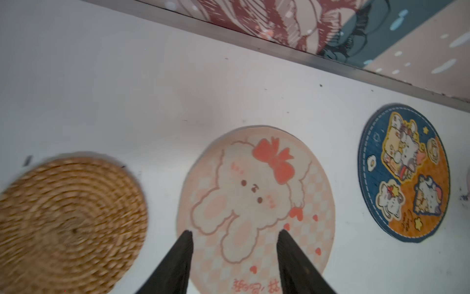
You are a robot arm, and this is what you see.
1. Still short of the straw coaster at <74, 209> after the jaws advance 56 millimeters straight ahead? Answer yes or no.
no
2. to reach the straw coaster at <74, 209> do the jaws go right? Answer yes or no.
no
